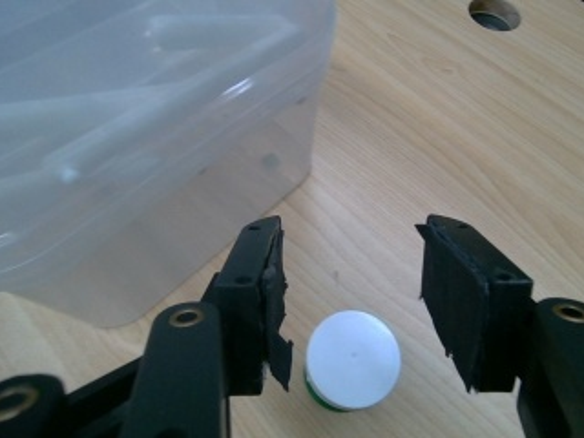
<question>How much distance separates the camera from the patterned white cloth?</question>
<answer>I can't answer that: there isn't a patterned white cloth in the photo.</answer>
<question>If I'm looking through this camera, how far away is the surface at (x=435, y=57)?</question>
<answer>I'd say 32.5 cm.</answer>
